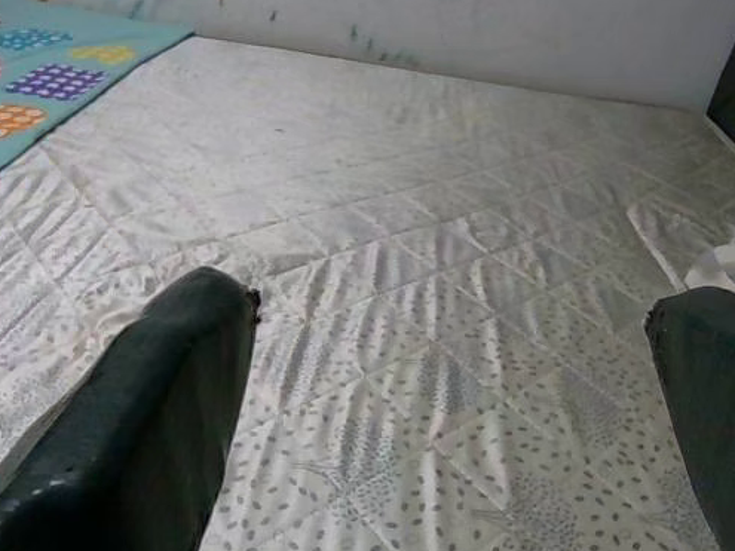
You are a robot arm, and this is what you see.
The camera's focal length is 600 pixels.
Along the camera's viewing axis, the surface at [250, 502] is 48.8 cm out.
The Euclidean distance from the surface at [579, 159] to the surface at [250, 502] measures 87.5 cm.
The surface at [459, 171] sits 100.6 cm from the camera.
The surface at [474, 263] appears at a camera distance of 79.3 cm.
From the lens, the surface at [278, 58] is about 135.6 cm away.
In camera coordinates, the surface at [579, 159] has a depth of 109.9 cm.
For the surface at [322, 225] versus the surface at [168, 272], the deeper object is the surface at [322, 225].
